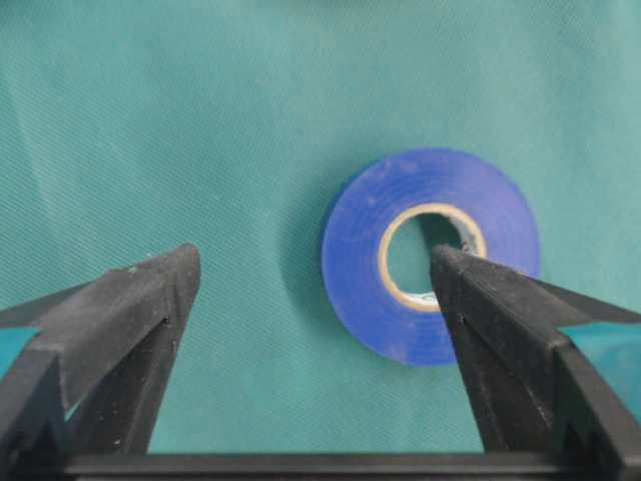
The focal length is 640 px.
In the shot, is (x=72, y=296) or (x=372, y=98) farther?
(x=372, y=98)

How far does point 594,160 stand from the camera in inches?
9.59

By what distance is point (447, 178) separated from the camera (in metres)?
0.22

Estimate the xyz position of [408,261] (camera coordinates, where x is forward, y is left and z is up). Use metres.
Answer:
(0.239, -0.035, -0.009)

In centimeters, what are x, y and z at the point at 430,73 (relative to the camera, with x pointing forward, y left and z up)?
(23.8, -4.3, 6.0)

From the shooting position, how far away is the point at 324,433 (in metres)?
0.24

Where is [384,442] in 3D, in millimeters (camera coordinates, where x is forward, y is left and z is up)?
(244, -27, -77)

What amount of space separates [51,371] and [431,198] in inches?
5.93

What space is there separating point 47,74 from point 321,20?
0.326 ft

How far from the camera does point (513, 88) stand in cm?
24.0

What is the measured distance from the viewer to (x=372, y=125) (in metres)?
0.24

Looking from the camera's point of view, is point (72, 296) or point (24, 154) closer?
point (72, 296)

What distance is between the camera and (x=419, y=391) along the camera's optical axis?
244mm

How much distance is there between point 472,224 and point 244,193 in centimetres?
8.1

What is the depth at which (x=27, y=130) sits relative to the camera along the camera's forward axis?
0.23 meters

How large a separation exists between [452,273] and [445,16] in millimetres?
127

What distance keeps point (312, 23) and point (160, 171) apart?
77mm

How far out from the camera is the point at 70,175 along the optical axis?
0.23m

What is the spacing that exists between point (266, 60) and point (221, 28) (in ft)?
0.06

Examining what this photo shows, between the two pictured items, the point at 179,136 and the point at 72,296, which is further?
the point at 179,136

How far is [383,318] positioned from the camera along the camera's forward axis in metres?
0.22
